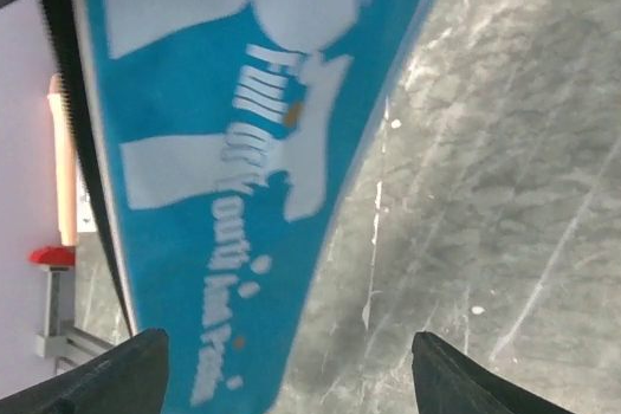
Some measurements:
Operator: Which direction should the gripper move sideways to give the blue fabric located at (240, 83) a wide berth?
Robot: right
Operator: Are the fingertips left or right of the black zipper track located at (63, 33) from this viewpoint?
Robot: right
